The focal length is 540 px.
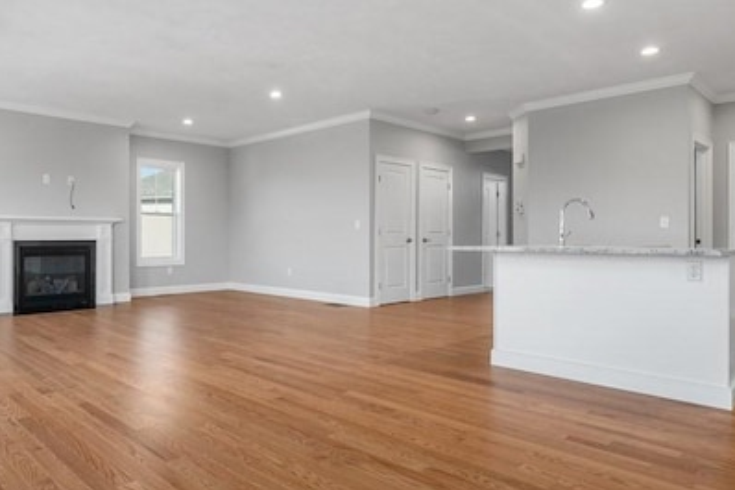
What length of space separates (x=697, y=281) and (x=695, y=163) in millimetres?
3773

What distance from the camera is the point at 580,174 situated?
694 centimetres

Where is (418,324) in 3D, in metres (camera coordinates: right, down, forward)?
(0.53, 0.90, 6.26)

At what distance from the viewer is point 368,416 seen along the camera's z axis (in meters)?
3.01

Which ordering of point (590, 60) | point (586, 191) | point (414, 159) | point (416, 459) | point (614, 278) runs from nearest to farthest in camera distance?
point (416, 459) → point (614, 278) → point (590, 60) → point (586, 191) → point (414, 159)

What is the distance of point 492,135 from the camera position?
366 inches

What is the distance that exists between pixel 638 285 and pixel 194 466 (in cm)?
296

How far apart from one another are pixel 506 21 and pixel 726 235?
4.49 meters

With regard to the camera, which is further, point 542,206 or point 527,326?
point 542,206

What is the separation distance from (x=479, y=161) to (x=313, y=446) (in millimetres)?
8048

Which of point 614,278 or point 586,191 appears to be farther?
point 586,191

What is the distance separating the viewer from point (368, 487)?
2.18 meters

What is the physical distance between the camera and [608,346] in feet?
12.7

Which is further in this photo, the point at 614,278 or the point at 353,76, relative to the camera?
the point at 353,76

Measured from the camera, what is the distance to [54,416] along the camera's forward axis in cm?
274

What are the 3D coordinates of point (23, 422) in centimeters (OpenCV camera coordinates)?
(-183, 95, 263)

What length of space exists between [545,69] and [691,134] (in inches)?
70.2

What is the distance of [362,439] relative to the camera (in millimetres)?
2689

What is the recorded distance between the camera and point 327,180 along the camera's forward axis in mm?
8136

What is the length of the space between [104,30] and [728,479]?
4.92 m

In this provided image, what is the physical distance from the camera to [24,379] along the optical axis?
3.41 metres

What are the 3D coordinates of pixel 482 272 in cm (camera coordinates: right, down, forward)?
(201, 50, 1020)

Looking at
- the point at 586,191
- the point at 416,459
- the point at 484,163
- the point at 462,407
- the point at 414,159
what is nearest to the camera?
the point at 416,459
